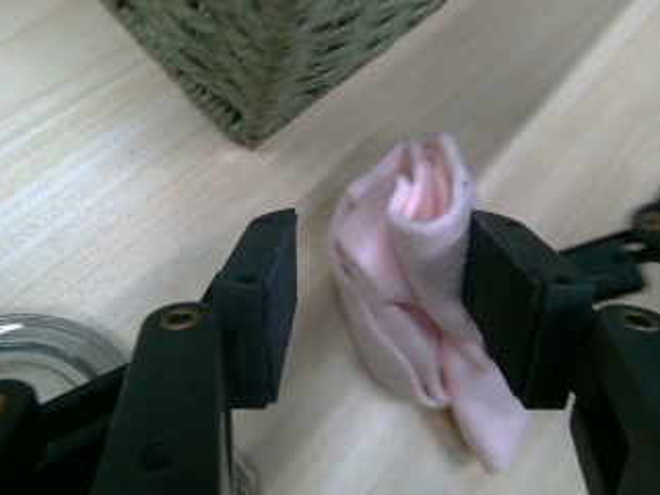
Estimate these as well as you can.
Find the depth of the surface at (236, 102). Estimated at 13.1cm.
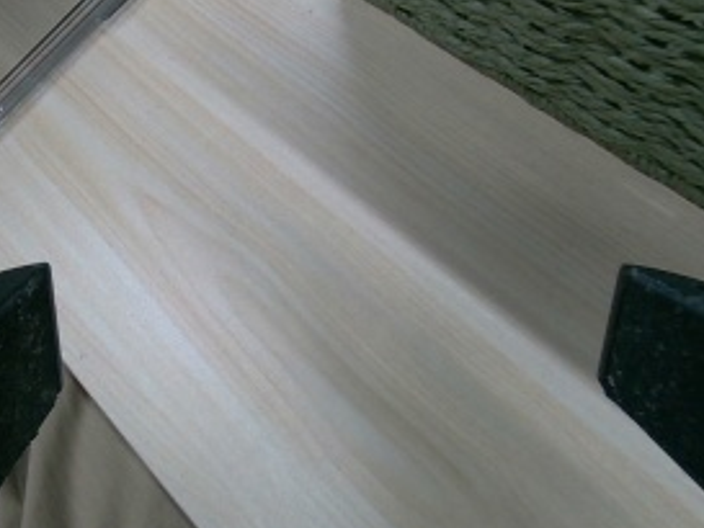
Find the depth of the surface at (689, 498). Estimated at 16.5cm.
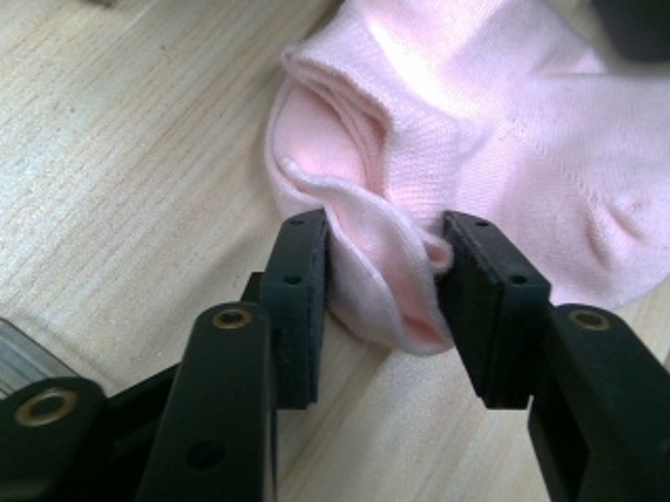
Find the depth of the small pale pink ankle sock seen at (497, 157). Estimated at 10.0cm.
